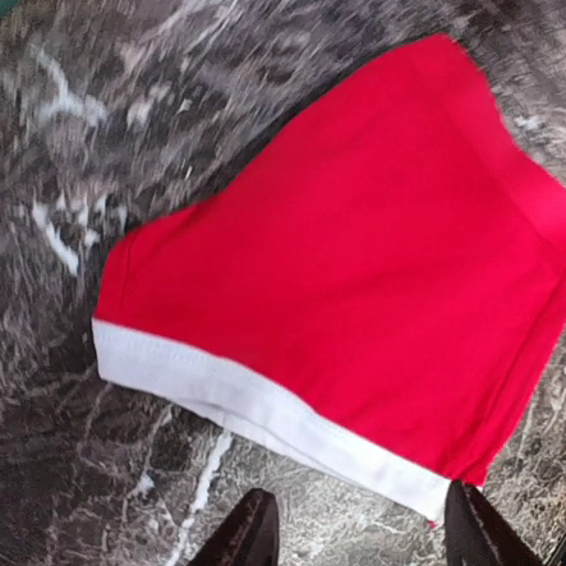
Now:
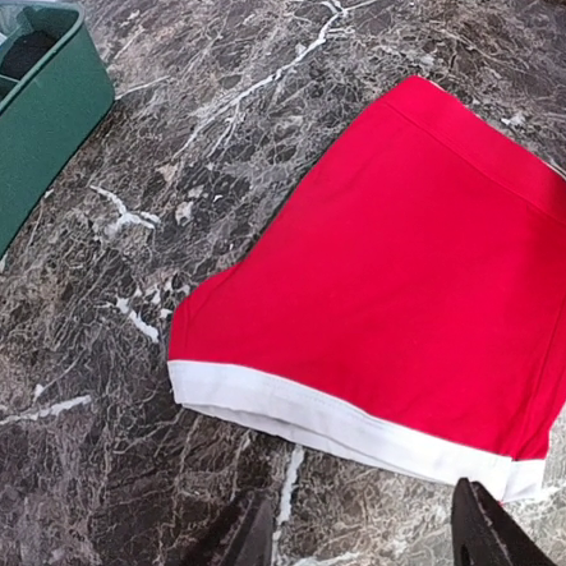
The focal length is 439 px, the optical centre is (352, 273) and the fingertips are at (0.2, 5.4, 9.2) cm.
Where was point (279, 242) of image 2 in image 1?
[254, 192]
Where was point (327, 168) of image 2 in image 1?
[327, 111]
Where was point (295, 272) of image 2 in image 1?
[264, 233]
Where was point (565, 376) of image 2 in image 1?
[519, 405]
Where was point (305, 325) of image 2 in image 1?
[263, 299]
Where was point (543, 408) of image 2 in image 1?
[492, 434]
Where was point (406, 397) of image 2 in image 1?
[358, 401]
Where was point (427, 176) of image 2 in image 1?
[432, 159]
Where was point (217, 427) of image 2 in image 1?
[135, 394]
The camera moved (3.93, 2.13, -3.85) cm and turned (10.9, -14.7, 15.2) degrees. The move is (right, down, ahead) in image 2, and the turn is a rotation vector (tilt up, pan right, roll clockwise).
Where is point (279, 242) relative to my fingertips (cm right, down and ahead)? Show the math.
Match in image 1: (254, 192)
Lens distortion: small
Corrected for the turn = (254, 192) rotated by (-10.9, 14.7, -15.2) degrees = (362, 290)
Parallax in x = 362 - 279 = 83 px
Pixels from centre = 362 - 352 = 10 px
Depth = (focal length * move right - pixels from centre * move ahead) / parallax = (439 * 3.93 - 10 * (-3.85)) / 83 = (1725.27 - (-38.5)) / 83 = 1763.77 / 83 = 21.3 cm
Right of the camera = (x - centre x) * depth / focal length = (279 - 352) * 21.3 / 439 = -3.5 cm
Down from the camera = (y - centre y) * depth / focal length = (242 - 273) * 21.3 / 439 = -1.5 cm
Offset = (right, down, depth) - fingertips = (-3.5, -1.5, 21.3) - (0.2, 5.4, 9.2) = (-3.7, -6.9, 12.1) cm
Is that point where the fingertips would close? no
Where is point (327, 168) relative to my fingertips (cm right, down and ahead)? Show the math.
Match in image 1: (327, 111)
Lens distortion: small
Corrected for the turn = (327, 111) rotated by (-10.9, 14.7, -15.2) degrees = (409, 196)
Parallax in x = 409 - 327 = 82 px
Pixels from centre = 409 - 352 = 57 px
Depth = (focal length * move right - pixels from centre * move ahead) / parallax = (439 * 3.93 - 57 * (-3.85)) / 82 = (1725.27 - (-219.45)) / 82 = 1944.72 / 82 = 23.7 cm
Right of the camera = (x - centre x) * depth / focal length = (327 - 352) * 23.7 / 439 = -1.3 cm
Down from the camera = (y - centre y) * depth / focal length = (168 - 273) * 23.7 / 439 = -5.7 cm
Offset = (right, down, depth) - fingertips = (-1.3, -5.7, 23.7) - (0.2, 5.4, 9.2) = (-1.5, -11.1, 14.5) cm
Is that point where the fingertips would close? no
